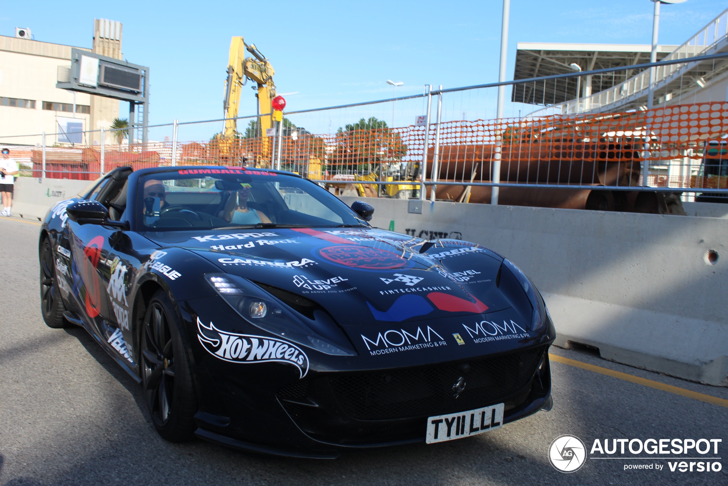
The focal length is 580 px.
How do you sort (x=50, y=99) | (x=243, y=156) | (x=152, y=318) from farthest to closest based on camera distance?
(x=50, y=99) → (x=243, y=156) → (x=152, y=318)

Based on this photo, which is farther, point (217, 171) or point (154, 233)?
point (217, 171)

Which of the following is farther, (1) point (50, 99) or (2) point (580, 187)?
(1) point (50, 99)

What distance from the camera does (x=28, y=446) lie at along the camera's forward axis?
102 inches

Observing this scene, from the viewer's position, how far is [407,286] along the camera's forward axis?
2.62 meters

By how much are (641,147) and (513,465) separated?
3.83 m

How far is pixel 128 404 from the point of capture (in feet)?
10.2

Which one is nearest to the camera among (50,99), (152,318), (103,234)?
(152,318)

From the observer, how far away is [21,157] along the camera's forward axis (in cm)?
1756

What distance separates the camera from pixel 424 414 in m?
2.24

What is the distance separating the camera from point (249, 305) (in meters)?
2.33

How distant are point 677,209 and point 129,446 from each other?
632 centimetres

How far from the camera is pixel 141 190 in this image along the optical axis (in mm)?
3555

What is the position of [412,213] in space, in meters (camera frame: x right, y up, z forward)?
(0.55, 0.33, 6.57)

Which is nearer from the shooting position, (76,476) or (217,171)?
(76,476)

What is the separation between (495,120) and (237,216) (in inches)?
149

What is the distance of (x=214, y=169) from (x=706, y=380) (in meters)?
3.63

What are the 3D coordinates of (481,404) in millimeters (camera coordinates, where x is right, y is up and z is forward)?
(484, -664, 2383)

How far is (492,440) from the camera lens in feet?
9.07

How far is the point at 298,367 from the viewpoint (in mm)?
2170

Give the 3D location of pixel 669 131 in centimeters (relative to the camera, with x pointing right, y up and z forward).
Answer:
(271, 99, 514)

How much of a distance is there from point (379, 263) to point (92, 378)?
78.4 inches

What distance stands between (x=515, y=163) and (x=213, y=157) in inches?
294
